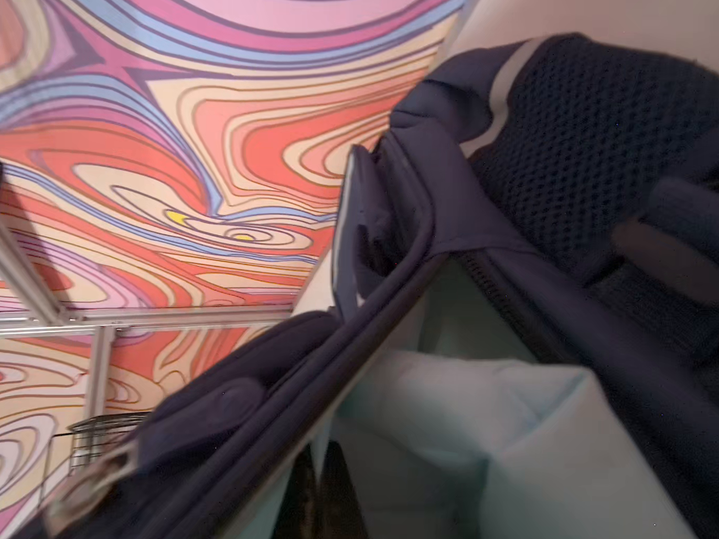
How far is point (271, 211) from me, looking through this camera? 0.503 meters
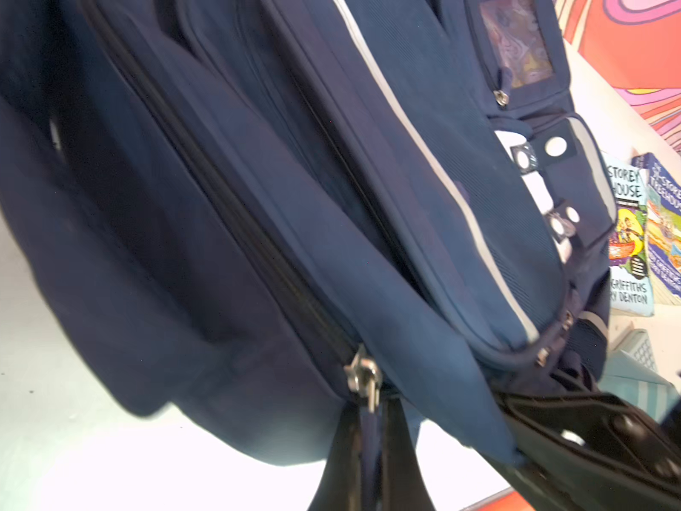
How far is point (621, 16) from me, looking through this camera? 0.400 meters
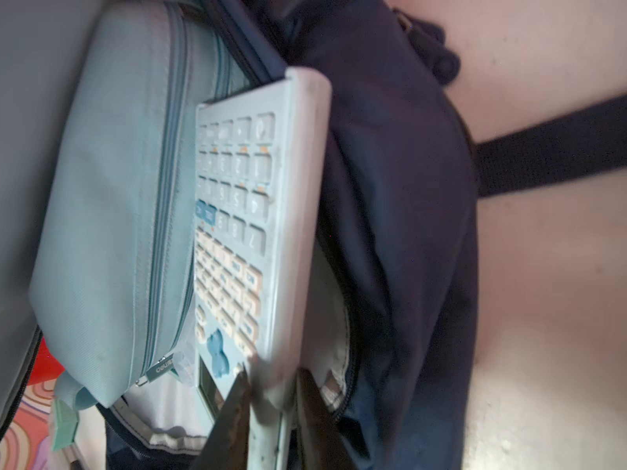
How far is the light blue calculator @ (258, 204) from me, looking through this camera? 0.079 meters
